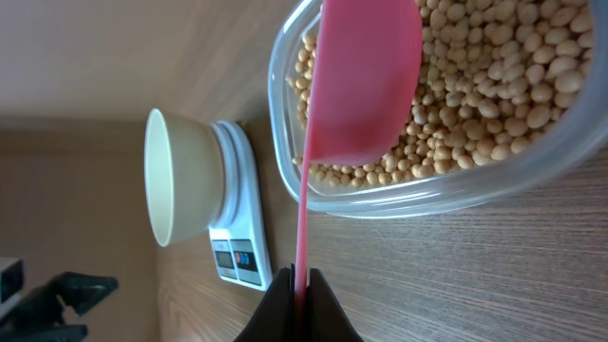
The range from the camera to the surface at (120,47) is 0.655 m.
The real-world distance between the surface at (82,130) and the surface at (292,48) is approximately 1.078 m.
The 3D distance between the surface at (120,47) and the surface at (138,73) comes to 0.123 m.
The surface at (82,130) appears at a camera distance of 0.997 m.
From the camera's viewpoint, the farther of the surface at (200,187) and the surface at (138,73) is the surface at (138,73).
The distance from the camera to the surface at (430,48) is 0.143 m.
